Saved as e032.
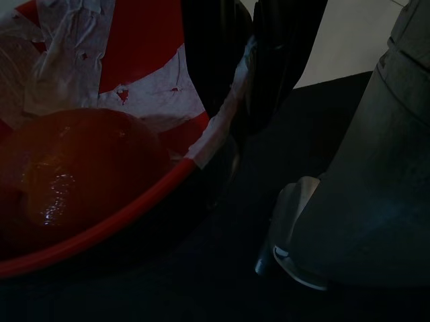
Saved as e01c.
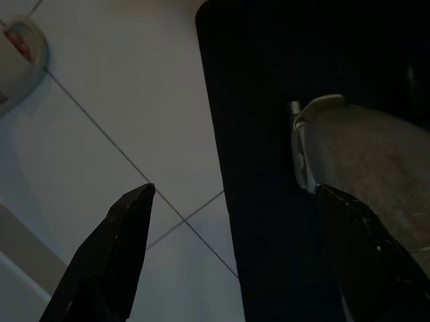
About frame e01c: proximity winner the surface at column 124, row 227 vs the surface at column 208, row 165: The surface at column 124, row 227
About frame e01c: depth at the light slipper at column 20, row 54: 612 mm
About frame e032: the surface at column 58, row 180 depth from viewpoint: 94 mm
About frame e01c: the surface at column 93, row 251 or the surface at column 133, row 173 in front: The surface at column 93, row 251
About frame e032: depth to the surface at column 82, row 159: 88 mm
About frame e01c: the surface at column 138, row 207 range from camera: 90 mm
